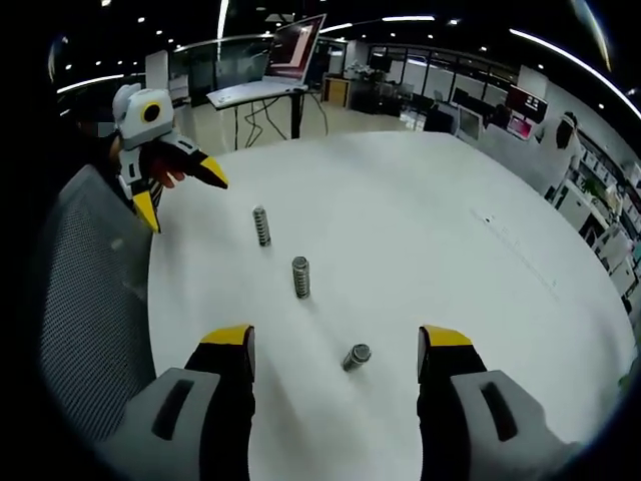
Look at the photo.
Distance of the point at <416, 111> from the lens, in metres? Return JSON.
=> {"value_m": 3.885}
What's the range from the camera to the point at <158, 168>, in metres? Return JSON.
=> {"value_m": 0.219}
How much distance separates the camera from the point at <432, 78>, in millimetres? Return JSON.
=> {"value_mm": 3439}
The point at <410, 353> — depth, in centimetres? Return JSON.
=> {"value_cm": 18.1}
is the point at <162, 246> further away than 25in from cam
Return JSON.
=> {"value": false}
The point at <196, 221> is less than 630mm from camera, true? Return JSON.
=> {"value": true}
